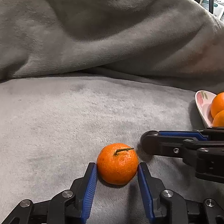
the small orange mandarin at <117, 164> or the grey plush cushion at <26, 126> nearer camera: small orange mandarin
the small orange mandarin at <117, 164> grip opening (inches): 1.4
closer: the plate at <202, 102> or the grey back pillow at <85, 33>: grey back pillow
